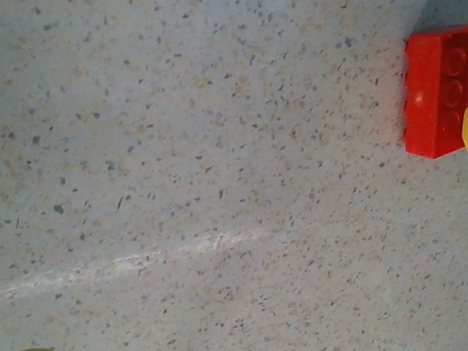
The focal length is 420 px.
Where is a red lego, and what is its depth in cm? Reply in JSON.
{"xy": [443, 72], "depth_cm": 20.9}
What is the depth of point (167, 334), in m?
0.215
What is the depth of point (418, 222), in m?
0.277
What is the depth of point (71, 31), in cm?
14.9
